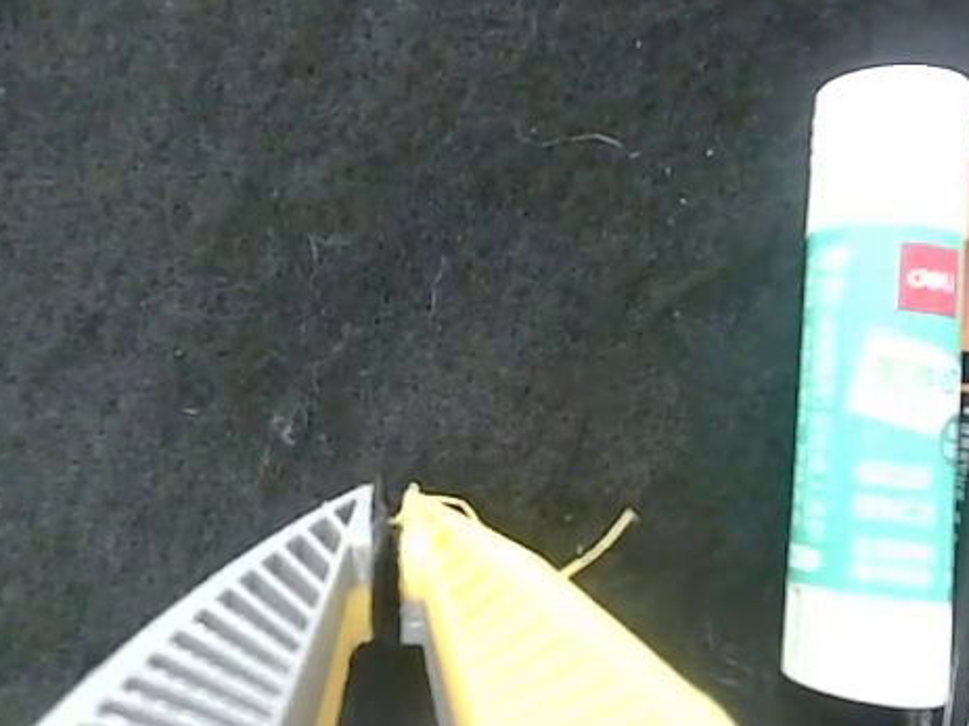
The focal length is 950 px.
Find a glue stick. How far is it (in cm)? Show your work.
Location: (892, 128)
Opposite edges: (863, 701), (899, 66)
Apparent size = sqrt((899 - 863)^2 + (701 - 66)^2) = 636 px
Actual size: about 8.1 cm
Distance = focal length * actual size / apparent size = 950 * 8.1 / 636 = 12.1 cm
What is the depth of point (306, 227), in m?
0.146
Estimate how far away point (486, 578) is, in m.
0.112
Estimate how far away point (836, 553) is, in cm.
12.2
